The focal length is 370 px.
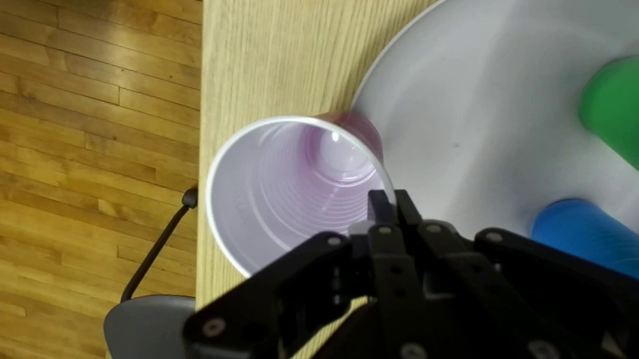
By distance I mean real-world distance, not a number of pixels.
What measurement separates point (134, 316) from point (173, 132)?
574 millimetres

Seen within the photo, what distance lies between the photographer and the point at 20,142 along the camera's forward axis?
4.011ft

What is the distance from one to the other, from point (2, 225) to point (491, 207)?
1722 mm

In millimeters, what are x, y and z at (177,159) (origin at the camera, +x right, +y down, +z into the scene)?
(-463, -66, 1175)

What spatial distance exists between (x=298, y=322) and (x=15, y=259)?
5.951ft

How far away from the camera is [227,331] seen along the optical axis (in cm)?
8.5

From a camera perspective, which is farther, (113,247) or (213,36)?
(113,247)

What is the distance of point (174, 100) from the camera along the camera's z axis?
109.8 centimetres

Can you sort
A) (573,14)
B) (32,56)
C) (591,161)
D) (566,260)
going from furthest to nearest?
(32,56)
(591,161)
(573,14)
(566,260)

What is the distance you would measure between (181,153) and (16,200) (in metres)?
0.692

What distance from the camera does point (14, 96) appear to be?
1.161 meters

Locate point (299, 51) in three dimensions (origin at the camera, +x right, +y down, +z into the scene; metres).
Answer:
(-0.017, -0.099, 0.282)

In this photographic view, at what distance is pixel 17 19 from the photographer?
1.069 metres

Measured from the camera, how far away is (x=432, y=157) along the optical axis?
29.9 cm

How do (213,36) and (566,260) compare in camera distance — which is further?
(213,36)

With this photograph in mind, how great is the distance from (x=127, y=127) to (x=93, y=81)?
0.533 ft

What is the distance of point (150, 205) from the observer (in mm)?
1260

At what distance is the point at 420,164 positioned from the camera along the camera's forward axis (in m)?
0.303

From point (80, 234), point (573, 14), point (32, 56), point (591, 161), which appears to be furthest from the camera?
point (80, 234)

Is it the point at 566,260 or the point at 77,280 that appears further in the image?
the point at 77,280

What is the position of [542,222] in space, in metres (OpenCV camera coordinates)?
(0.179, 0.035, 0.298)

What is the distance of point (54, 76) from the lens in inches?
43.98

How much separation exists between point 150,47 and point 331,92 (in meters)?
0.958
